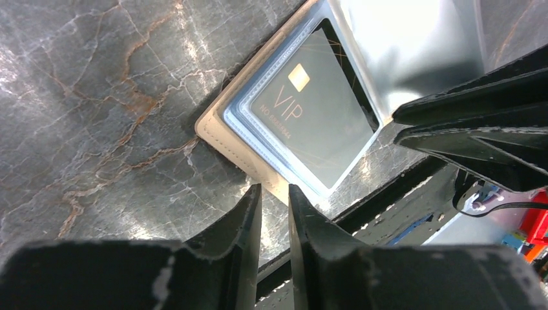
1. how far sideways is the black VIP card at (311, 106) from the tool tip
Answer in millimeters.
Right by 18 mm.
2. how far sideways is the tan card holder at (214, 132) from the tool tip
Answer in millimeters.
Left by 26 mm.
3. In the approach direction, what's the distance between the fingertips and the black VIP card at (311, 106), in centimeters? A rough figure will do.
3 cm.
